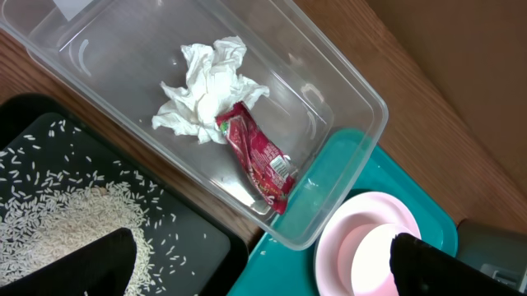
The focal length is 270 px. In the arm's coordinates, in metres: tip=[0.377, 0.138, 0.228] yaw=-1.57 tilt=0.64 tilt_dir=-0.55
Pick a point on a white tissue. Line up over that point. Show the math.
White tissue: pixel (218, 89)
Going straight down, the gripper lands at: (190, 192)
Gap right in the image ≈ 0.019 m
Gap up in the image ≈ 0.110 m
Image right, in the arm's axes = (cos(yaw), sin(yaw)) = (cos(-1.57), sin(-1.57)) = (0.001, -1.000)
Image up, in the arm's axes = (-sin(yaw), cos(yaw)) = (1.000, 0.001)
Move = gap right × image right + gap up × image up = 0.019 × (0.001, -1.000) + 0.110 × (1.000, 0.001) = (0.110, -0.019) m
Goal = tip + move = (0.377, 0.138) + (0.110, -0.019) = (0.487, 0.119) m
Distance to move = √(0.110² + (-0.019)²) = 0.112 m
Lined up already (within 0.02 m)? 0.112 ≥ 0.02, so no
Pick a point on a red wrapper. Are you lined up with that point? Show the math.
Red wrapper: pixel (262, 159)
Going straight down, the gripper lands at: (190, 192)
Gap right in the image ≈ 0.077 m
Gap up in the image ≈ 0.040 m
Image right, in the arm's axes = (cos(yaw), sin(yaw)) = (cos(-1.57), sin(-1.57)) = (0.001, -1.000)
Image up, in the arm's axes = (-sin(yaw), cos(yaw)) = (1.000, 0.001)
Move = gap right × image right + gap up × image up = 0.077 × (0.001, -1.000) + 0.040 × (1.000, 0.001) = (0.040, -0.077) m
Goal = tip + move = (0.377, 0.138) + (0.040, -0.077) = (0.417, 0.061) m
Distance to move = √(0.040² + (-0.077)²) = 0.087 m
Lined up (within 0.02 m)? 0.087 ≥ 0.02, so no
